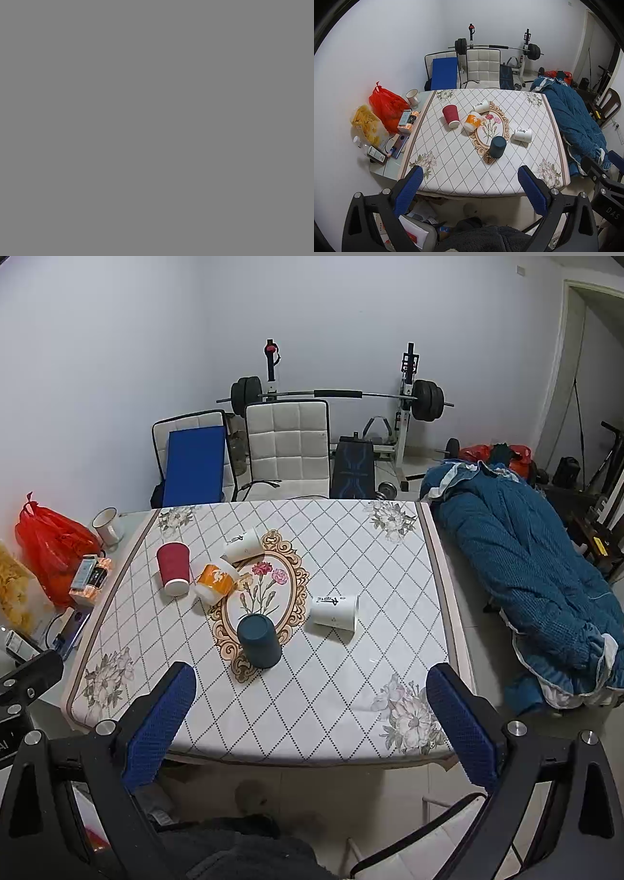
Query: Which of these two is further from the camera: pixel [465, 95], pixel [471, 74]?
Result: pixel [471, 74]
Query: Range to the counter at pixel [507, 174] (centimeters)?
Result: 49.8 cm
Query: How far from the camera would you say the red cup at pixel [450, 116] is (centimeters)?
Result: 62.4 cm
Query: Tell me which of the dark blue cup at pixel [497, 147] and pixel [508, 81] sits nearer to the lens.
Result: the dark blue cup at pixel [497, 147]
Query: Checking: how far is the orange cup at pixel [472, 122] from my camera right now (centimeters)?
Result: 59.1 cm
